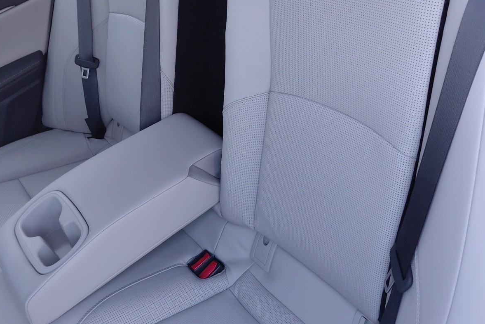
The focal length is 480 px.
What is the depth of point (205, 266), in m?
0.952
